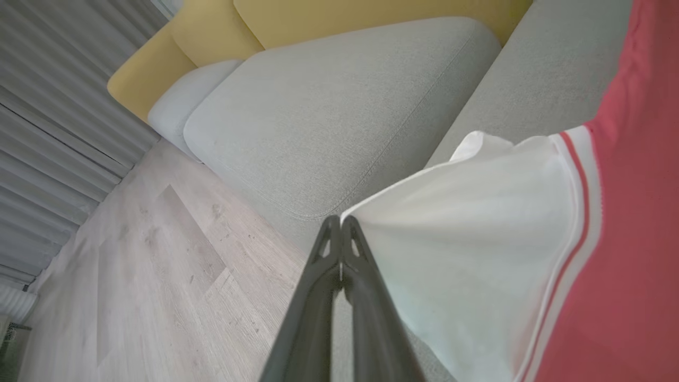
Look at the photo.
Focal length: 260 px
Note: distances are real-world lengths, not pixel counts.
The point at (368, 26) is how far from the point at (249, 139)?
approximately 48.6 centimeters

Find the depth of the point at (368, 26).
approximately 74.4 centimeters

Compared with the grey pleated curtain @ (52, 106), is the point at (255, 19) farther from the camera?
no

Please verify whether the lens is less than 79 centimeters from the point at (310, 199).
yes

